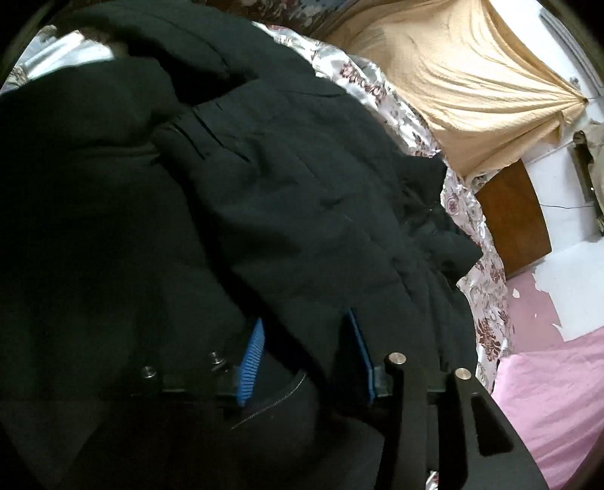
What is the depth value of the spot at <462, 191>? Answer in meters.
About 1.024 meters.
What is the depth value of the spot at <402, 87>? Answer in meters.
About 0.772 meters.
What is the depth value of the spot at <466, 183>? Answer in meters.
About 1.136 meters.
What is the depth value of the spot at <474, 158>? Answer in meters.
About 1.015 meters.
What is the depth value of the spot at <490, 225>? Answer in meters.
About 1.154 meters.
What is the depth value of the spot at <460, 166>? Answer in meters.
About 1.061 meters.
